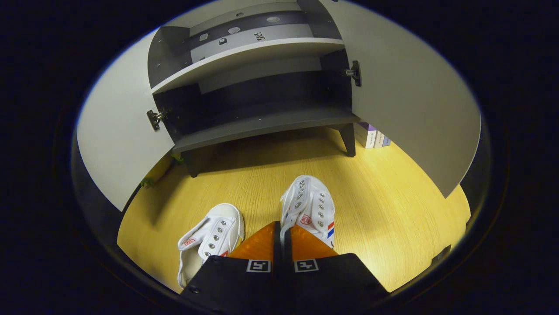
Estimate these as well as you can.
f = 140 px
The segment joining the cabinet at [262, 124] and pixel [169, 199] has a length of three hundred sixty-six millimetres.
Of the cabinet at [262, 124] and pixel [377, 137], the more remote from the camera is pixel [377, 137].
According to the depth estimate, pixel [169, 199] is three hundred three millimetres from the camera.
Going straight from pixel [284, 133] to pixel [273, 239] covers four hundred thirty-nine millimetres.
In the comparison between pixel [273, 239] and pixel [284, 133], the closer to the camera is pixel [273, 239].
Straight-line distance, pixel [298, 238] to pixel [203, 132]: three hundred fifty-two millimetres.
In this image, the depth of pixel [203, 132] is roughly three hundred twenty-four millimetres.
